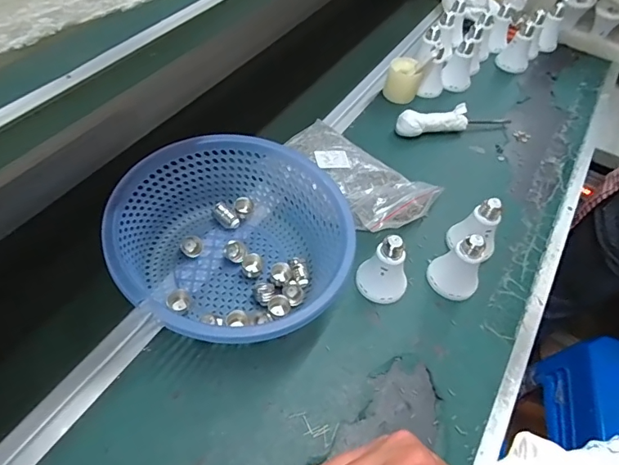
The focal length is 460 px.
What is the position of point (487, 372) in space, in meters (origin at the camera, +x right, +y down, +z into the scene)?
(0.207, 0.163, 0.543)

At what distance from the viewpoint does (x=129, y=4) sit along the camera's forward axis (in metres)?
0.200

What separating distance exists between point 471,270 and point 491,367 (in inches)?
4.90

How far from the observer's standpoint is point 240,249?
0.596m

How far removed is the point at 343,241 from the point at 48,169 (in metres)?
0.441

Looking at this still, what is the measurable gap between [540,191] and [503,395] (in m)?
0.377

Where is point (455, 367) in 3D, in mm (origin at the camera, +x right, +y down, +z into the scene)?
(170, 157, 543)

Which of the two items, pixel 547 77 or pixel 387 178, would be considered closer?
pixel 387 178

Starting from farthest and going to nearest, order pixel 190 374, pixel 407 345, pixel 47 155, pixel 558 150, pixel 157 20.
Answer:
pixel 157 20
pixel 558 150
pixel 47 155
pixel 407 345
pixel 190 374

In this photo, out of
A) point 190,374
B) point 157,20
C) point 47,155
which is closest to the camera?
point 190,374

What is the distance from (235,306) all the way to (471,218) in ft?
1.089

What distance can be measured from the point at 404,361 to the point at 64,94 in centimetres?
76.8

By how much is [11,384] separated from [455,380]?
0.652m

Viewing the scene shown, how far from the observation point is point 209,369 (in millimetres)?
511

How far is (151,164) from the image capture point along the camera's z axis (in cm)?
54.8

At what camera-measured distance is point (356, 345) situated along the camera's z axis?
0.546 m

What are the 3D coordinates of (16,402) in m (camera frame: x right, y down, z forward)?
(-0.454, 0.263, 0.686)

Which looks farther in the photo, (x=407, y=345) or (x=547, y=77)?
(x=547, y=77)

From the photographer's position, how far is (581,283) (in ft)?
3.009

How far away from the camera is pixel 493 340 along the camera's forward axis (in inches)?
22.62

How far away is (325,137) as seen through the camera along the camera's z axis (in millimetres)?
730

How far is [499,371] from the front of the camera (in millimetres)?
545

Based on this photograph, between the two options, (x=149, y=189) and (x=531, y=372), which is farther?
(x=531, y=372)
